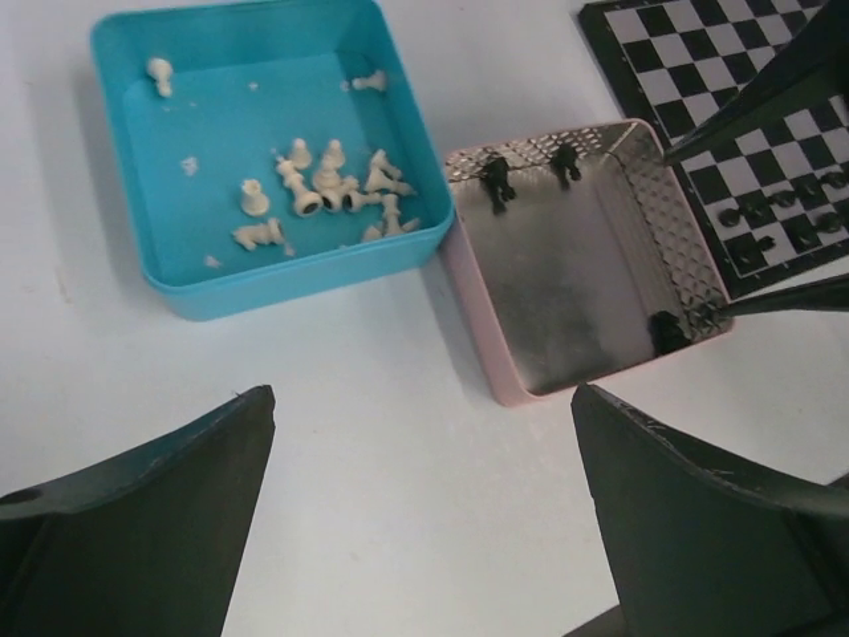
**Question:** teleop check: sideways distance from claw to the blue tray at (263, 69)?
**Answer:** 119 mm to the left

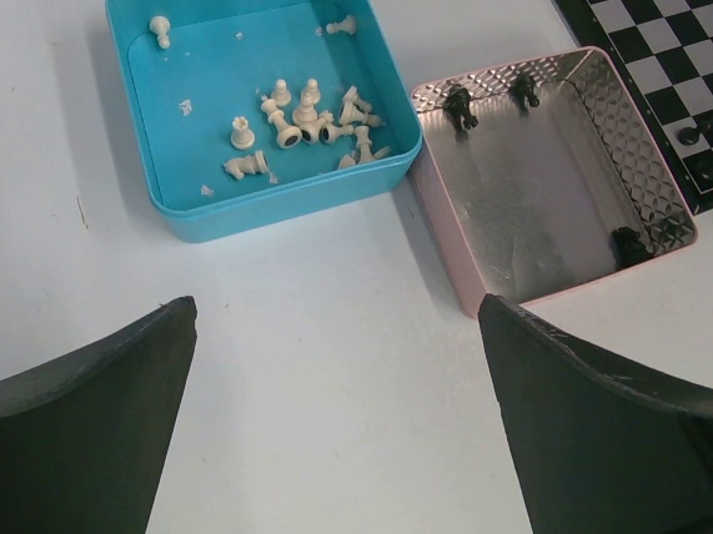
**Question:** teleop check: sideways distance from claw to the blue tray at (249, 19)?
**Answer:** 76 mm to the left

